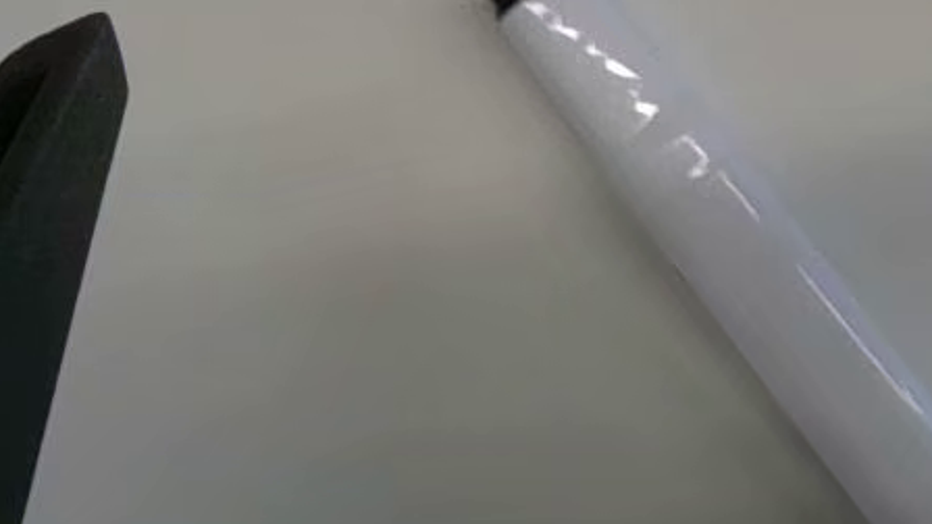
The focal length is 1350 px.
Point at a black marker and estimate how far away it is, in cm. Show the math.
Pixel: (818, 369)
Edges: (800, 434), (896, 362)
Span in the image = sqrt((896 - 800)^2 + (434 - 362)^2) = 120 px
True span ≈ 1.5 cm
Depth = focal length * true span / span in the image = 1350 * 1.5 / 120 = 16.9 cm
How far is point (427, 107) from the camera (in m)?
0.18
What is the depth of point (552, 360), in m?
0.18
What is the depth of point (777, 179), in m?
0.18
